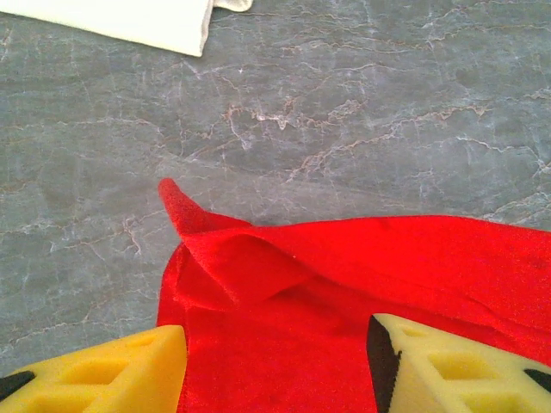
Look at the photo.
Which side of the photo is the red t-shirt at pixel (387, 267) on, right or left? right
If the white t-shirt at pixel (146, 18) were slid straight up to the top edge of the photo, would it still be in the right half? no
